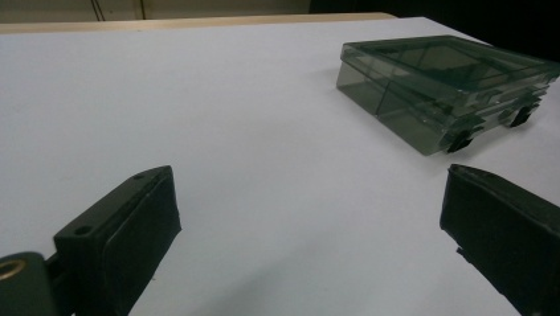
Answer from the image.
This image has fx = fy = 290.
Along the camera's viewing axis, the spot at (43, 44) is 287 millimetres out.
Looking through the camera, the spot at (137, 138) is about 211 millimetres away.
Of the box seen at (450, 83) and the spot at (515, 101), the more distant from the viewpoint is the spot at (515, 101).
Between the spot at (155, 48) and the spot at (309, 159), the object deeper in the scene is the spot at (155, 48).
